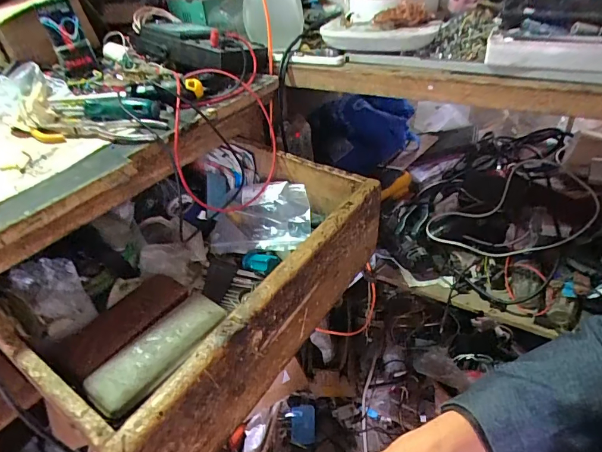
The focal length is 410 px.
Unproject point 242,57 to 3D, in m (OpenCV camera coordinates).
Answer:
(-0.080, -0.229, 0.562)

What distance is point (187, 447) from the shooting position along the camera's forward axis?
35.1 cm

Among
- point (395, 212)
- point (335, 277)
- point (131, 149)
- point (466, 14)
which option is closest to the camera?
point (131, 149)

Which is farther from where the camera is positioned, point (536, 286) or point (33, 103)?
point (536, 286)

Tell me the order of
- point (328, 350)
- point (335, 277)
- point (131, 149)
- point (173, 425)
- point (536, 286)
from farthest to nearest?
point (328, 350) → point (536, 286) → point (335, 277) → point (131, 149) → point (173, 425)

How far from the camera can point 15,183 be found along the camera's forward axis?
408 millimetres

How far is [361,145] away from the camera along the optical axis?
89.0cm

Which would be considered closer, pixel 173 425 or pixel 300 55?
pixel 173 425

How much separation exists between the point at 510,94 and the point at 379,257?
408mm

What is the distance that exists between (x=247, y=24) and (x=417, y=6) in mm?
251

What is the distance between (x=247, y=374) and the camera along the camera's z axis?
396 mm

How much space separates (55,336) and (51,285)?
0.056 meters

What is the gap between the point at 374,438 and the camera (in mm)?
970

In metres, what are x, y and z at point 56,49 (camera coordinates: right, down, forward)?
(-0.353, -0.256, 0.598)

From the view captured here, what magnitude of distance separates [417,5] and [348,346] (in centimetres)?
72.7

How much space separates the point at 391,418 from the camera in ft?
3.128

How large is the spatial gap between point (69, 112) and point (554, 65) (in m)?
0.581

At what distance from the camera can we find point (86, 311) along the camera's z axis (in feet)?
1.518

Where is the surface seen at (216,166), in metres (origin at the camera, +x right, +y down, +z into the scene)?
(-0.128, -0.090, 0.628)

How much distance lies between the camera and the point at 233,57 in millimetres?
563

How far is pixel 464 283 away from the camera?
74.8 centimetres

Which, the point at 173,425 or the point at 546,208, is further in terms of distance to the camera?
the point at 546,208

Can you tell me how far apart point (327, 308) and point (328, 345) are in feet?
1.467
